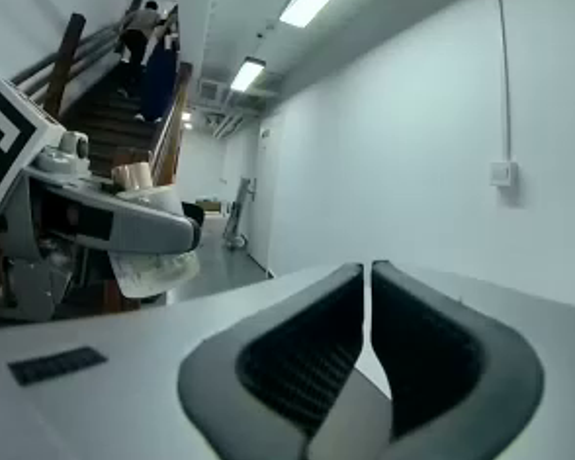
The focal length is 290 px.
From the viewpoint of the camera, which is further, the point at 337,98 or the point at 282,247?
the point at 282,247

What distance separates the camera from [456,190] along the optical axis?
42.12 inches

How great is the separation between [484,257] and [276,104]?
3.36 meters

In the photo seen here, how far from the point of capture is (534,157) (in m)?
0.73

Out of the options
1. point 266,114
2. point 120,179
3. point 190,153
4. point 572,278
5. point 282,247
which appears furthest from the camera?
point 190,153

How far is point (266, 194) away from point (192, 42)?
1.93 m

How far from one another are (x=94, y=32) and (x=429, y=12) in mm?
4429

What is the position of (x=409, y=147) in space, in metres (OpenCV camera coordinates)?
(0.595, -0.382, 1.333)

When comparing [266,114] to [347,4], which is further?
[266,114]

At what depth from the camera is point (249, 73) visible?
2.71 meters

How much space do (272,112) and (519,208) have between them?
140.89 inches

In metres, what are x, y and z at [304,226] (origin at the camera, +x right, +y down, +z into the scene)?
(0.138, -0.030, 2.590)

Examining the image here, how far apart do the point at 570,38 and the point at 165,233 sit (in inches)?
45.14

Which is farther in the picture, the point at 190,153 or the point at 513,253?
the point at 190,153

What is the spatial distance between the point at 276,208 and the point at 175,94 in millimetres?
1572

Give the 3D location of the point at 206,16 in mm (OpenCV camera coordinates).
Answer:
(-721, -1559, 1915)

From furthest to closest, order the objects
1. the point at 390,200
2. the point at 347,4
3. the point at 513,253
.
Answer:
the point at 347,4 → the point at 390,200 → the point at 513,253

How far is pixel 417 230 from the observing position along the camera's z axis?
51.27 inches

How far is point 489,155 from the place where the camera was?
89.8 centimetres

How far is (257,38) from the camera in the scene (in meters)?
2.56

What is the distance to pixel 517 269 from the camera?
839 mm

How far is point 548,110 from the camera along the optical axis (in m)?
0.65

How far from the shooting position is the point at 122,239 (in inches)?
7.62
